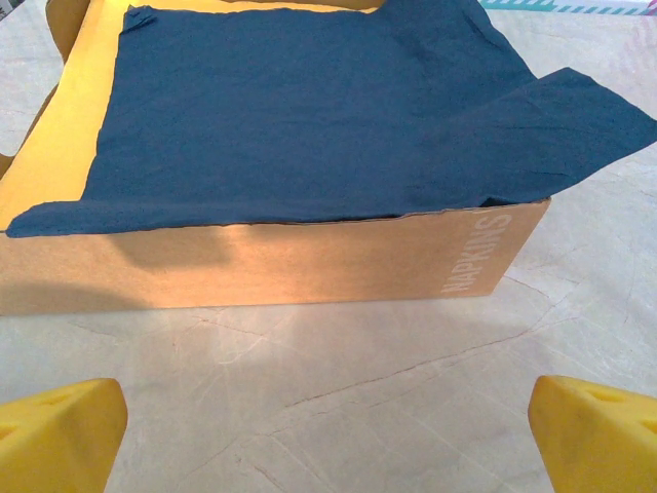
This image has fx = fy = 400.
For this image, determine the depth of the cardboard napkin box located at 309,268. Measure in cm. Roughly is fine. Around 14 centimetres
For this photo, is the spot at pixel 163,92 or the spot at pixel 602,448 closer to the camera? The spot at pixel 602,448
Compute the depth of the spot at pixel 429,32 in camera coordinates. Measure in cm. Roughly is fine. Around 21 centimetres
How long would a straight line from the spot at pixel 429,32 to the spot at pixel 147,330 be (cm)? Roughly is fine. Around 20 centimetres
Work out how far the spot at pixel 408,166 is from the camera's viewpoint. Measure in cm. Roughly is fine. Around 17 centimetres
